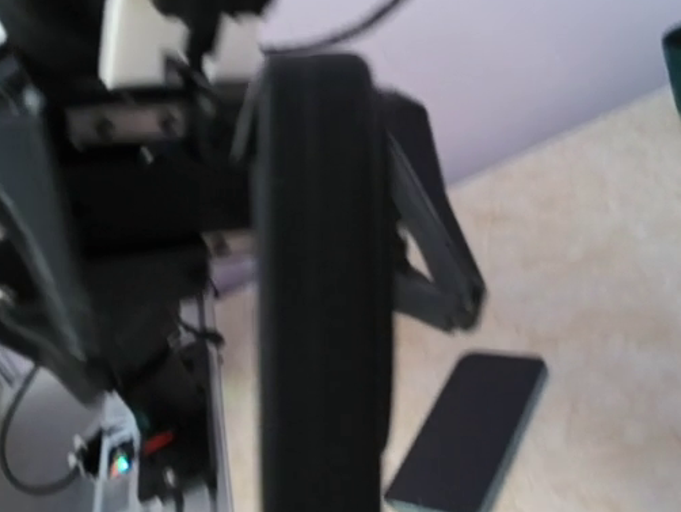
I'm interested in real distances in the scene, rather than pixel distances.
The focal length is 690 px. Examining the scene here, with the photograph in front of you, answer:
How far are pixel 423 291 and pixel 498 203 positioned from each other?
52.6 cm

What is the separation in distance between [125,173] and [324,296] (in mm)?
158

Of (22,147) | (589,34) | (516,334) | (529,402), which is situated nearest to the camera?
(22,147)

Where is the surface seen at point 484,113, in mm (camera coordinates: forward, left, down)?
(788, -167, -165)

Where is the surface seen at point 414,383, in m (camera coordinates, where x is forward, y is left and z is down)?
(0.533, -0.058, 0.099)

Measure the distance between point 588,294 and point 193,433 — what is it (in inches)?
13.67

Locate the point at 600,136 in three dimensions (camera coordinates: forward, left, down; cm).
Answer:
(73.0, -28.4, -13.1)

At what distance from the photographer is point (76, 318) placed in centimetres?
13.5

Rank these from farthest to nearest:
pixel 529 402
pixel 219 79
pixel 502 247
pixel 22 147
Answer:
pixel 502 247 > pixel 529 402 > pixel 219 79 > pixel 22 147

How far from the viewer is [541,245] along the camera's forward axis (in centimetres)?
61.4

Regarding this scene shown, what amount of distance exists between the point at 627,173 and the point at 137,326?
1.567ft

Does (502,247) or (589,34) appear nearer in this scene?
(502,247)

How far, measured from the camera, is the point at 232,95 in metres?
0.204

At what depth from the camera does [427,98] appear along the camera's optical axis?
76.6cm

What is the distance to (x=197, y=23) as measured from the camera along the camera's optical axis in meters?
0.186

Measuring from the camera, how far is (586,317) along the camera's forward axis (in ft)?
1.693

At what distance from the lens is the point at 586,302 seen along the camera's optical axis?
529mm

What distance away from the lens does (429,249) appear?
7.37 inches

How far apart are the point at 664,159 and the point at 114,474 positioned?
1.960 ft

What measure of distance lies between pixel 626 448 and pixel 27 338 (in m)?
0.367

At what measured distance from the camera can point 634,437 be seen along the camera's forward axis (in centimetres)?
41.1

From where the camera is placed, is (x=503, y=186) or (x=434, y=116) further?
(x=434, y=116)

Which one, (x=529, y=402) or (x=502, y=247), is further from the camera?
(x=502, y=247)
